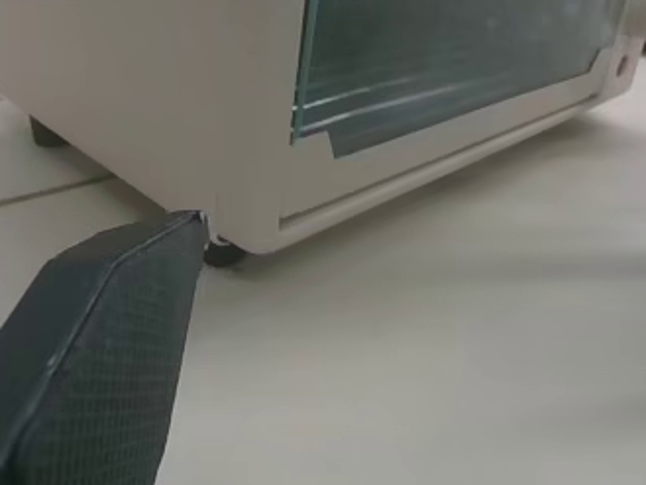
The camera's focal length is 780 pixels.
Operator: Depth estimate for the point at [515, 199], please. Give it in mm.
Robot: Depth: 352mm.
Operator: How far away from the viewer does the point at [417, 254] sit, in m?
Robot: Close to 0.303m.
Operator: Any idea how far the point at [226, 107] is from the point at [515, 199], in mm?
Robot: I'd say 165mm.
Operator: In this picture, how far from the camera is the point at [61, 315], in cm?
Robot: Its depth is about 7.2cm.
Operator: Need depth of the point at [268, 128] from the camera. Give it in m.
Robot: Maybe 0.236m.
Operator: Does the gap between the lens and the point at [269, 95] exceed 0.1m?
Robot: Yep.
